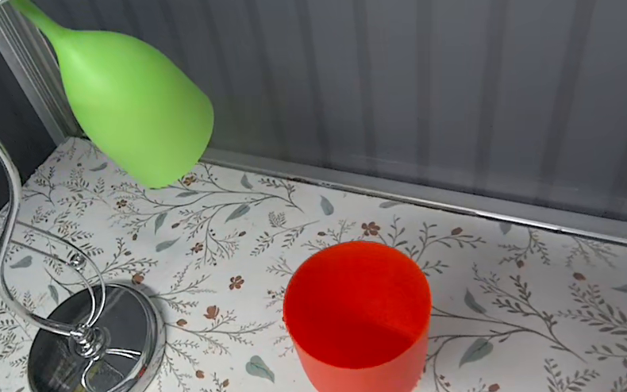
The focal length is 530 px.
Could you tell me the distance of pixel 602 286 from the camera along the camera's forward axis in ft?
1.614

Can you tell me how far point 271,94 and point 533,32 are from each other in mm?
268

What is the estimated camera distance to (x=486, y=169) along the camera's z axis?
58.2 cm

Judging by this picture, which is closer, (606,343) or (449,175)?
(606,343)

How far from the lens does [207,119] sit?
1.269ft

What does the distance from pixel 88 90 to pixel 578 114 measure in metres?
0.400

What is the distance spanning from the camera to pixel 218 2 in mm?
572

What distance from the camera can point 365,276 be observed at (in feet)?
1.150

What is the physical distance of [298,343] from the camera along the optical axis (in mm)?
299

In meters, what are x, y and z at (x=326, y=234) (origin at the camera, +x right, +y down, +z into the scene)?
(0.008, 0.039, 0.573)

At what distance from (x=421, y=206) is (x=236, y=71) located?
0.250 metres

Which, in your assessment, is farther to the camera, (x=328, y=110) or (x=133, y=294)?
(x=328, y=110)

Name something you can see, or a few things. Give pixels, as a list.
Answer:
- wine glass rack (94, 359)

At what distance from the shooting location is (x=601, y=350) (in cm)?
45.4

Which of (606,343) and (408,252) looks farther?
(408,252)

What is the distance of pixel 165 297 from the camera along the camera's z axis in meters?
0.545

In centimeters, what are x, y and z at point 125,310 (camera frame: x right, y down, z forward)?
(-19.5, 11.0, 51.4)

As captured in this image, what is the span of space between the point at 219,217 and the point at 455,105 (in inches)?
10.53
